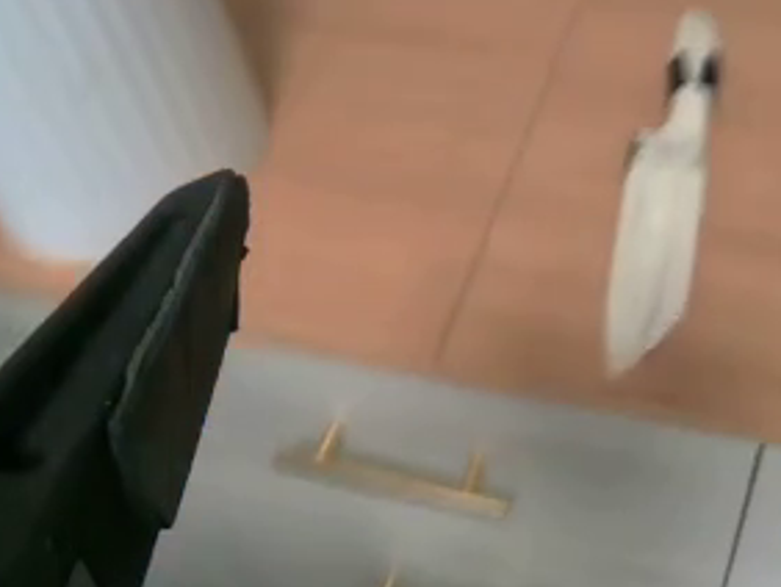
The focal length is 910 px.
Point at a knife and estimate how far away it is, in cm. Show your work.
Position in the image: (666, 159)
Endpoints: (623, 188), (703, 200)
Apparent size = √((703 − 623)² + (200 − 188)²) = 81 px
Actual size ≈ 4.3 cm
Distance from the camera = focal length × actual size ÷ apparent size = 910 × 4.3 ÷ 81 = 48.3 cm
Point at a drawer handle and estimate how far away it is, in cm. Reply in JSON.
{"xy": [317, 461], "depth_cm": 61.2}
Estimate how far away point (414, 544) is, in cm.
72.6
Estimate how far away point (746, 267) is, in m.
0.47
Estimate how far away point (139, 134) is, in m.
0.45
